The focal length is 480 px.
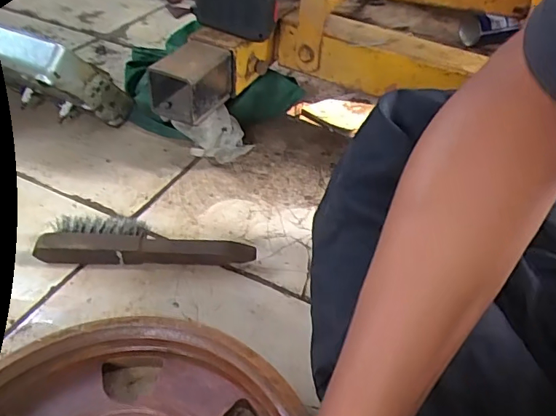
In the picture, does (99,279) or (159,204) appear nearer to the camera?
(99,279)

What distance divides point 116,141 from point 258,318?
37.0 centimetres

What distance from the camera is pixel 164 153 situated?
2.296ft

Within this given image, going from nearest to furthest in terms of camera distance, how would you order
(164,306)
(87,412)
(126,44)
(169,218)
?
(87,412)
(164,306)
(169,218)
(126,44)

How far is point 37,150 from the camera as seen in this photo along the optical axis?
0.67 metres

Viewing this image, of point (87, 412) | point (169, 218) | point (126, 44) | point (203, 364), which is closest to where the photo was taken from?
point (87, 412)

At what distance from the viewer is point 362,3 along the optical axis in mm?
1129

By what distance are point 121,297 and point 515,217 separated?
1.292ft

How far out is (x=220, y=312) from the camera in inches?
19.73

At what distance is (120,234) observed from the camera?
1.740 ft

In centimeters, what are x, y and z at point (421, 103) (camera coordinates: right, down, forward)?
(11.4, -8.3, 38.5)

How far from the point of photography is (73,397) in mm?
406

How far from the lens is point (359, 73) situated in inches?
26.31

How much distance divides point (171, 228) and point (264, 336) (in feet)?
0.63

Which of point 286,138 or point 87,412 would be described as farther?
point 286,138

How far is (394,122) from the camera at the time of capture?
1.234 feet

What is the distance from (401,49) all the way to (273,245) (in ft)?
1.00

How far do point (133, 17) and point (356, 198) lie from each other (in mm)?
847

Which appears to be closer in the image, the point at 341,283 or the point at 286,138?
the point at 341,283

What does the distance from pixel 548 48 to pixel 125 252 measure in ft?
1.40

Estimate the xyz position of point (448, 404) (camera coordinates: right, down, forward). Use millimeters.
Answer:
(116, 133, 329)

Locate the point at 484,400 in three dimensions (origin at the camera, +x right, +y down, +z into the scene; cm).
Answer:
(13.8, 12.9, 32.4)

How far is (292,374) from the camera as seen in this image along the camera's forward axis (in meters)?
0.46
